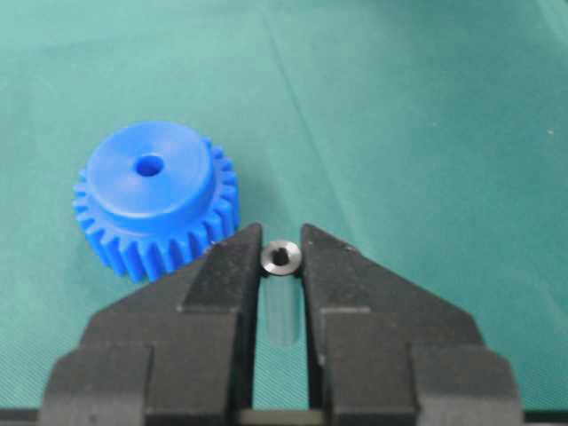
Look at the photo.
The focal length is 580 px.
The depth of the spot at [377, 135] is 34 centimetres.
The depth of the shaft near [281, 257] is 14 centimetres.
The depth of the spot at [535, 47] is 38 centimetres.
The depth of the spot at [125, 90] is 36 centimetres.
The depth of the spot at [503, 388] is 8 centimetres.
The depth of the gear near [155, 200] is 26 centimetres.
